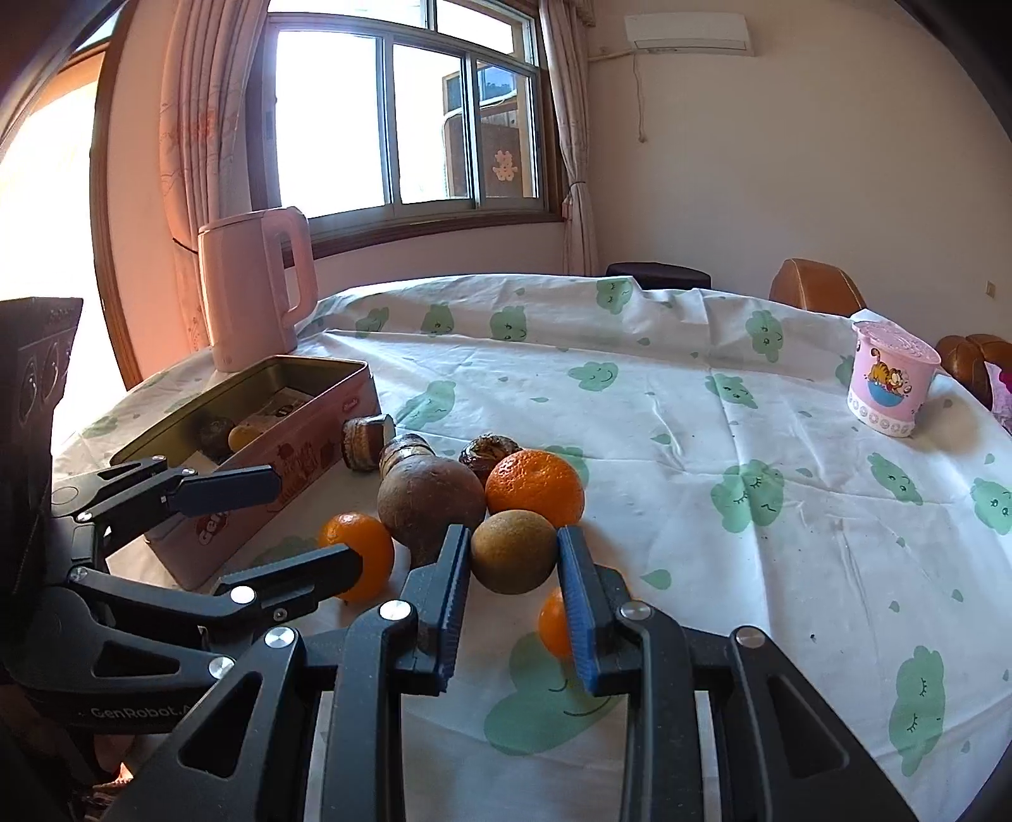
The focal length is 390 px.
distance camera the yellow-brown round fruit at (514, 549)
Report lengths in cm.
Approx. 10.5 centimetres
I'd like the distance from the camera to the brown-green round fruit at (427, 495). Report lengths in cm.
Approx. 15.4 centimetres
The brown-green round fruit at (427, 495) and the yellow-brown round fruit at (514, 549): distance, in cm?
Approx. 6.0 centimetres
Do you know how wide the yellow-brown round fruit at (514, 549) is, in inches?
Approx. 1.0 inches
